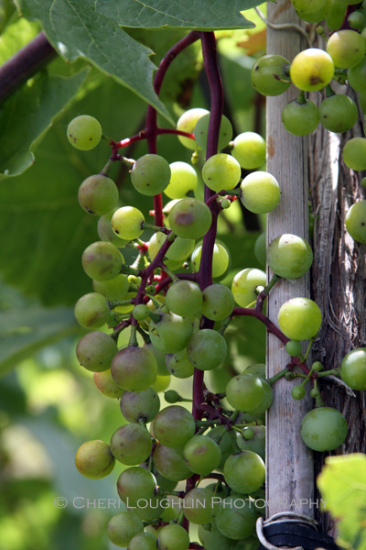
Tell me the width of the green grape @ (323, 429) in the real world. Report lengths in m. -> I'd estimate 0.014 m.
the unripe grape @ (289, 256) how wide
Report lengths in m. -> Approximately 0.015 m.
